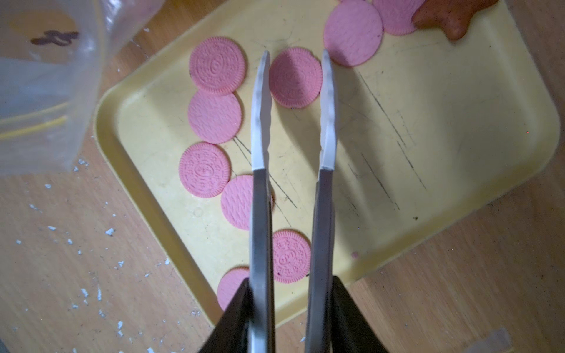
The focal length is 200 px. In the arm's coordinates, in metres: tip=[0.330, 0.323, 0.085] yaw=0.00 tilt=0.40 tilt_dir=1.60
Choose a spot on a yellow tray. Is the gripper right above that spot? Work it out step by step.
Yellow tray: at (427, 153)
Spot straight below the gripper: (287, 234)
Gap right in the image ≈ 0.111 m
Gap up in the image ≈ 0.063 m
Image right, in the arm's axes = (cos(yaw), sin(yaw)) = (cos(0.00), sin(0.00)) = (1.000, 0.000)
Image up, in the arm's axes = (-sin(yaw), cos(yaw)) = (0.000, 1.000)
Move = gap right · image right + gap up · image up = 0.111 · (1.000, 0.000) + 0.063 · (0.000, 1.000) = (0.111, 0.063) m
Target = tip + move = (0.330, 0.323) + (0.111, 0.063) = (0.441, 0.386) m
Length of the move = √(0.111² + 0.063²) = 0.128 m
Lined up (within 0.02 m)? 0.128 ≥ 0.02, so no
